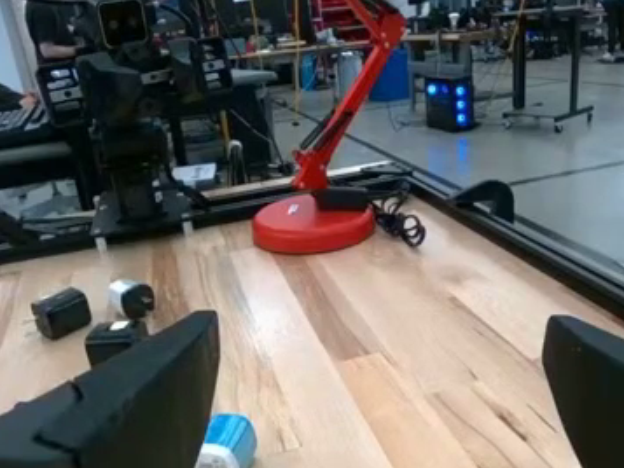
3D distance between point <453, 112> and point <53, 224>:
4.920 m
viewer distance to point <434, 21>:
5.357 m
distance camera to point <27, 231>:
0.709 m
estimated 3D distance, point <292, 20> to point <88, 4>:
4.779 m
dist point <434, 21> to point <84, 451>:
5.795 m
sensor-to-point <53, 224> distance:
0.790 m
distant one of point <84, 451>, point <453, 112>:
point <453, 112>
